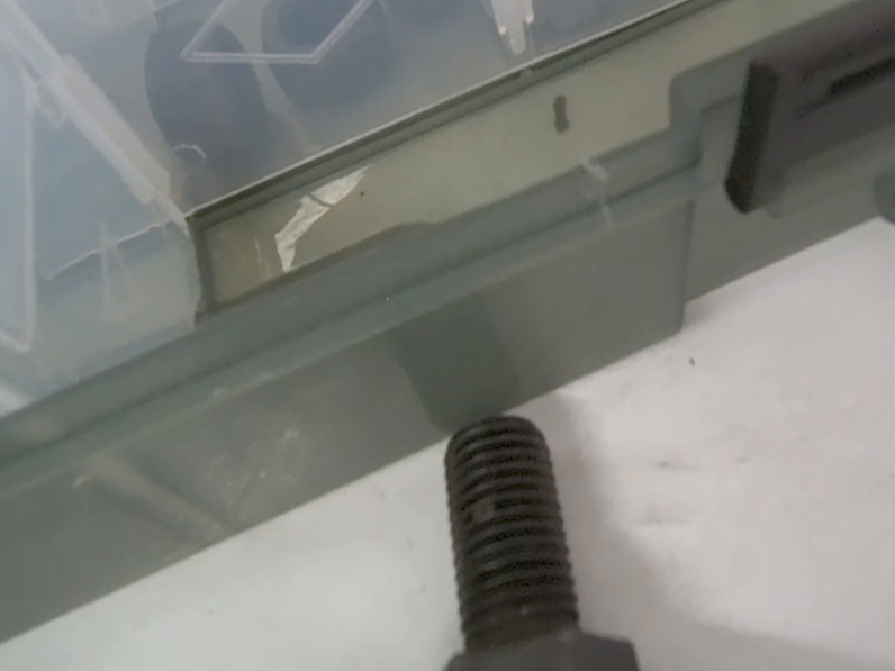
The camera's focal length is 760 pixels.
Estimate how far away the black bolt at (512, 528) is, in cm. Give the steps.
Real size ≈ 1.5 cm
Endpoints: (453, 539), (561, 520)
Size in pixels = sqrt((561 - 453)^2 + (539 - 520)^2) = 110 px
Depth = focal length * real size / size in pixels = 760 * 1.5 / 110 = 10.4 cm
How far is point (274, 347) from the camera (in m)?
0.08
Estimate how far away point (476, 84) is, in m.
0.15
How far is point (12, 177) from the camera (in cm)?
9.2
